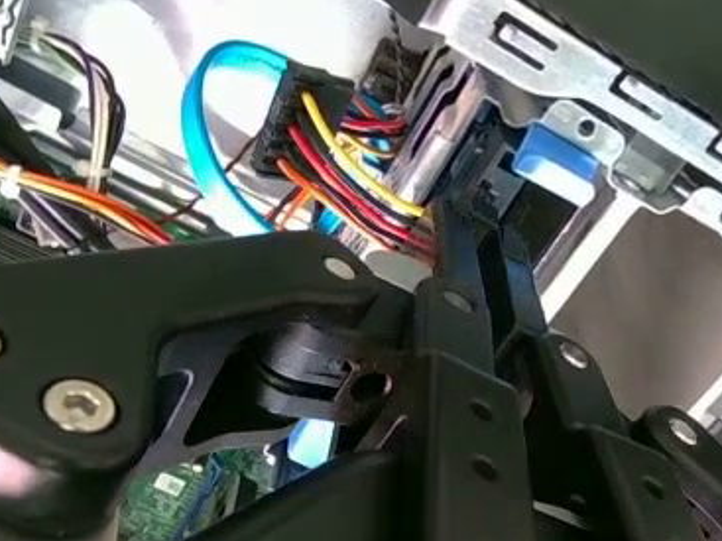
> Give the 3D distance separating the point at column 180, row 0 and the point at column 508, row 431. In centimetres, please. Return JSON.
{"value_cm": 25.4}
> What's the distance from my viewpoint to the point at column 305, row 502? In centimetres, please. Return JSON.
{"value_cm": 7.7}
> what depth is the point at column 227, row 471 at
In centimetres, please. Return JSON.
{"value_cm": 36.3}
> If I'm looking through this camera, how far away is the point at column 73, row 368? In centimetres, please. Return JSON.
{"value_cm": 7.6}
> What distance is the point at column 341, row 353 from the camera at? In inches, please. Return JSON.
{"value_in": 4.3}
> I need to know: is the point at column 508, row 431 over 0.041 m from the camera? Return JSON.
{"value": true}
